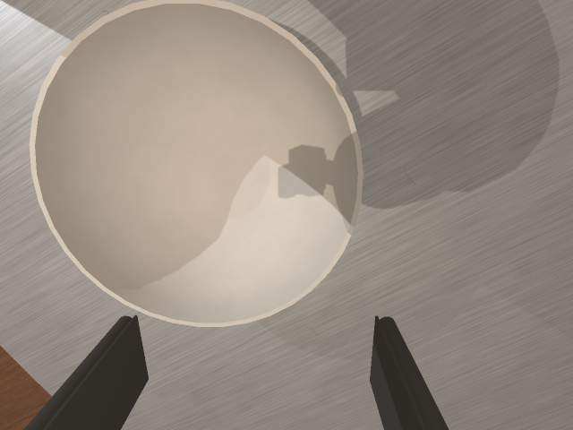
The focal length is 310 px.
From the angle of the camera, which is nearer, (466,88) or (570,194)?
(466,88)

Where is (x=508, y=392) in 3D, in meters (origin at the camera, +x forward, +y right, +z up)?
(0.292, 0.211, -0.169)

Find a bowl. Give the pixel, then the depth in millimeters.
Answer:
[196,161], 226 millimeters

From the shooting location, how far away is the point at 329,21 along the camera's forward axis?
203 mm

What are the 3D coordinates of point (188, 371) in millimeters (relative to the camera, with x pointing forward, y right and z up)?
(287, -91, -146)

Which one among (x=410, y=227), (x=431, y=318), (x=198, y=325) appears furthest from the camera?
(x=431, y=318)

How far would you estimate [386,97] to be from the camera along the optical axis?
0.216 meters

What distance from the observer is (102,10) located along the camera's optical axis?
201mm

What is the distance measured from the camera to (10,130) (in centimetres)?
22.4

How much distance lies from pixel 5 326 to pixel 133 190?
0.619ft

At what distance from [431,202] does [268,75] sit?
0.500ft

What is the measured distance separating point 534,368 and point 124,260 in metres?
0.365

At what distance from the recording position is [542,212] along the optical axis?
0.240 metres

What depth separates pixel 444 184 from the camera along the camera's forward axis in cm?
23.4

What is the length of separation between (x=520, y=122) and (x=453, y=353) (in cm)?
20.2

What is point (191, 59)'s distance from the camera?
189 millimetres

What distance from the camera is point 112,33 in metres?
0.159

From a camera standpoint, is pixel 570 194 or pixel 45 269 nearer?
pixel 570 194
